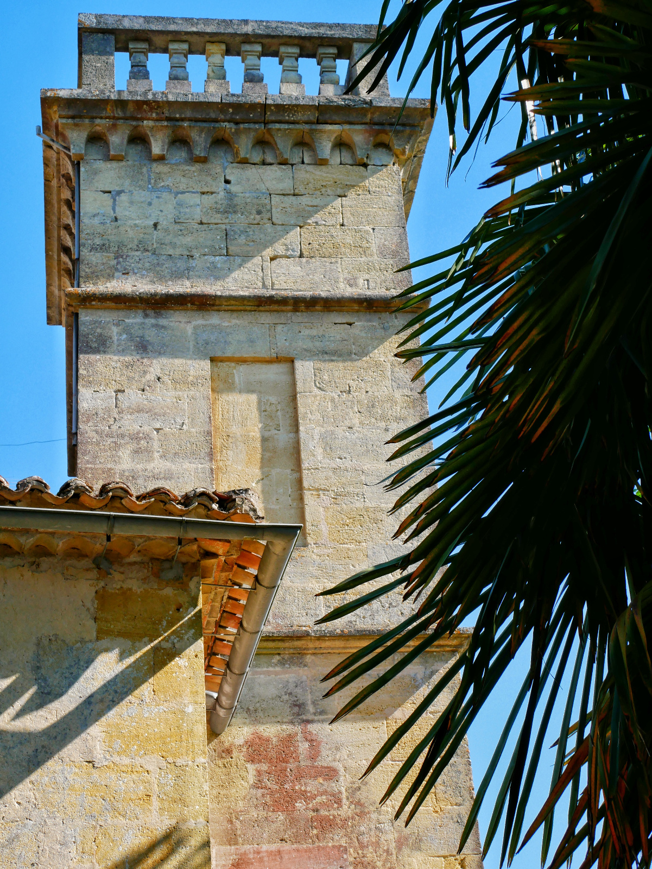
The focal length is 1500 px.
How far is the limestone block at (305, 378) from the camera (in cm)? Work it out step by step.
Edges: (303, 360), (306, 393)
True size ≈ 26.2 cm
Size in pixels = √((306 − 303)² + (393 − 360)²) = 33 px
Depth = focal length × true size ÷ size in pixels = 1500 × 26.2 ÷ 33 = 1190.9 cm
